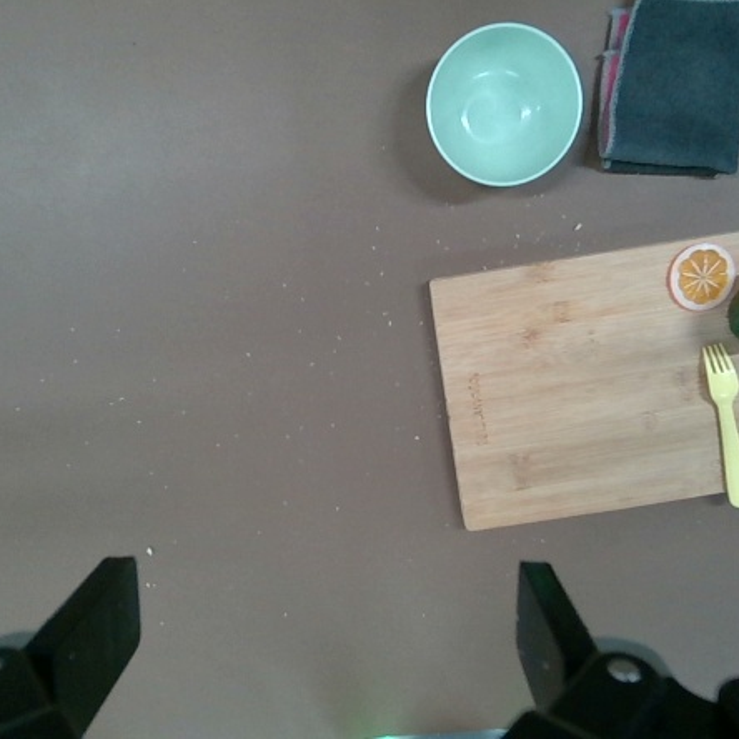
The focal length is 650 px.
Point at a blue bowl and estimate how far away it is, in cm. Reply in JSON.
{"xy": [503, 107], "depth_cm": 52.6}
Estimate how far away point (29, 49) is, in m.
0.54
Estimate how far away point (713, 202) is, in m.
0.56
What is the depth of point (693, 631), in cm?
63.9
